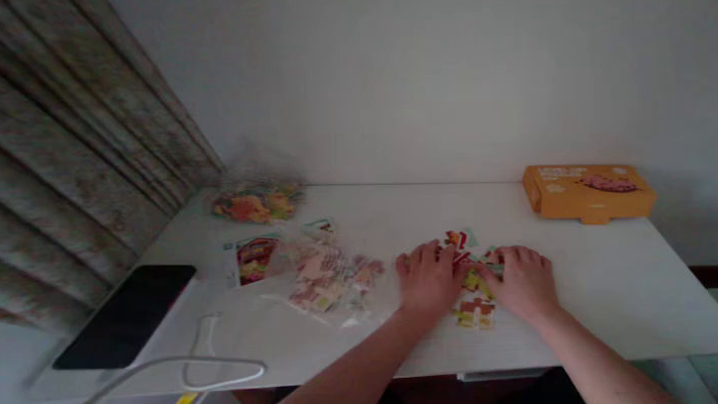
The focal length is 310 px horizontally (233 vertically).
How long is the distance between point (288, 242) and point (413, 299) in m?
0.238

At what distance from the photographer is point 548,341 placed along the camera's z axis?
332 mm

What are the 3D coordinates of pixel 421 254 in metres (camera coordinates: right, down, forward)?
(0.097, 0.109, 0.479)

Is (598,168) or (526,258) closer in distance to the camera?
(526,258)

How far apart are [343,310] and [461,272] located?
0.182 meters

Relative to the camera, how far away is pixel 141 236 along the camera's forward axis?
0.643 meters

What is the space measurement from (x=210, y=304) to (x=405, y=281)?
10.50 inches

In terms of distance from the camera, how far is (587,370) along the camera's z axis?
0.907ft

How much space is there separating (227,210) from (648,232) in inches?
30.70

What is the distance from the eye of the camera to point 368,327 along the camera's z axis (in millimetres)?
407

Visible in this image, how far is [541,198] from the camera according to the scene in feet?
1.699

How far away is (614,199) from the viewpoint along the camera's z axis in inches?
19.08

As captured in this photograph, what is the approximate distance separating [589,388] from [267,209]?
23.20 inches

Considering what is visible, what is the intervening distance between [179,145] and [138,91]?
12.5 centimetres

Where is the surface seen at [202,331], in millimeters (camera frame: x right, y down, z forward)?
(-181, 213, 455)

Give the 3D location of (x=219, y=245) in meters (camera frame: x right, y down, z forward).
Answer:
(-0.221, 0.100, 0.624)

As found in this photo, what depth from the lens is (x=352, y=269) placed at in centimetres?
50.9

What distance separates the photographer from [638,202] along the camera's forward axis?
47.3 cm

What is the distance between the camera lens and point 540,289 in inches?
14.98
